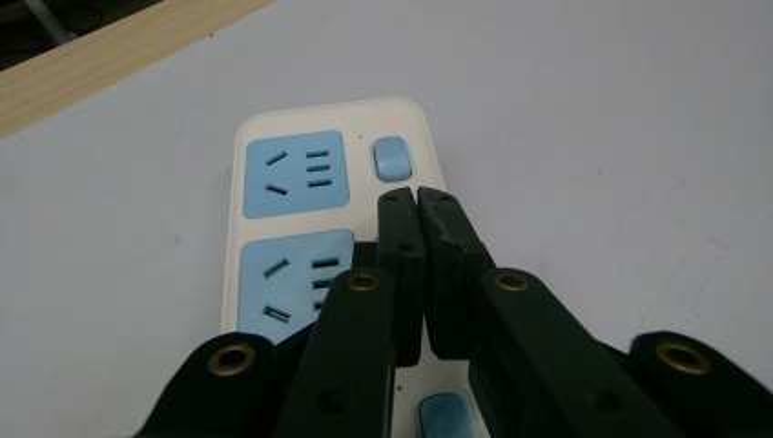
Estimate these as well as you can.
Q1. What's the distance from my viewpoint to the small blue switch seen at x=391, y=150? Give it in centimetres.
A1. 13.6 cm

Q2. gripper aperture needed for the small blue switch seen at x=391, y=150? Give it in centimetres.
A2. 1.0 cm

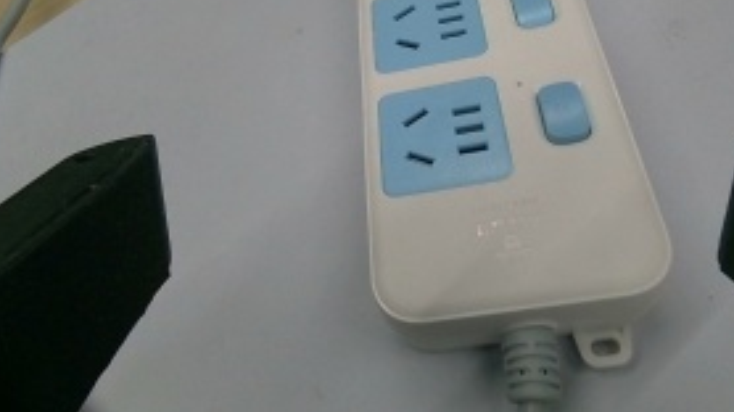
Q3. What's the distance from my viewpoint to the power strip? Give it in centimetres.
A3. 13.7 cm

